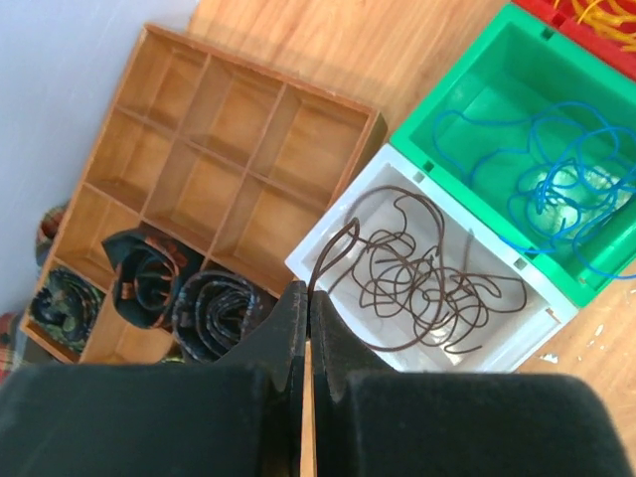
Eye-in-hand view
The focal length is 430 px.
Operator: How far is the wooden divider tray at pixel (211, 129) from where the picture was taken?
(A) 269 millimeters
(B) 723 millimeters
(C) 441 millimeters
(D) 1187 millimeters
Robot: (C) 441 millimeters
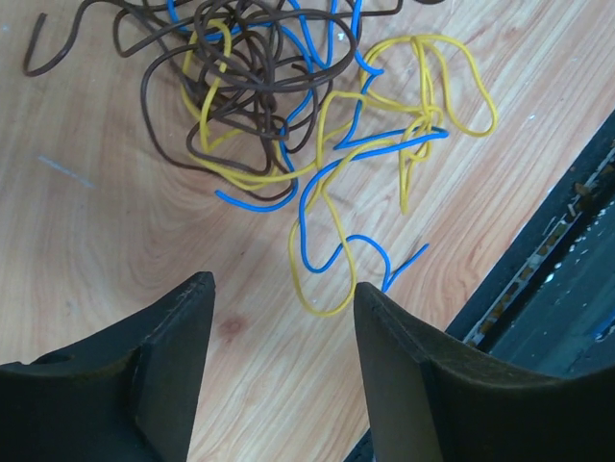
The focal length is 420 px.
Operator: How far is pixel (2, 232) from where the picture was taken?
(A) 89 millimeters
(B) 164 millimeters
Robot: (B) 164 millimeters
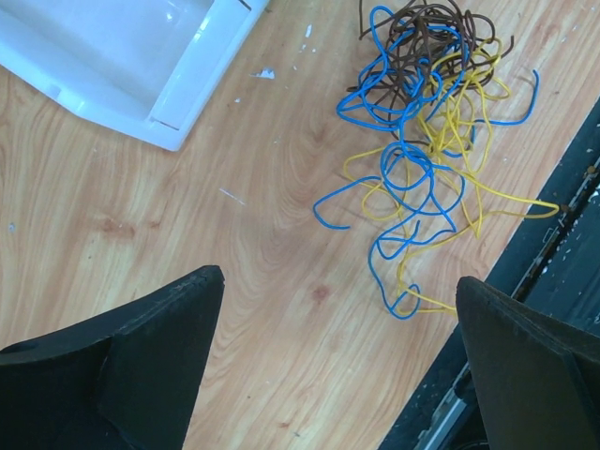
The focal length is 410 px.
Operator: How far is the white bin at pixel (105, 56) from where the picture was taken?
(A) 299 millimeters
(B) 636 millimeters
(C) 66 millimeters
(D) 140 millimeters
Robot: (A) 299 millimeters
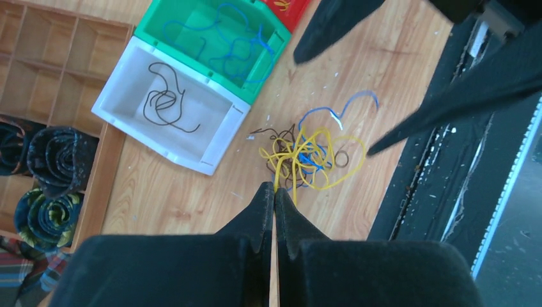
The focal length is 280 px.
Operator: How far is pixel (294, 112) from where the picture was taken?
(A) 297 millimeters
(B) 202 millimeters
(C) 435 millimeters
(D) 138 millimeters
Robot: (C) 435 millimeters
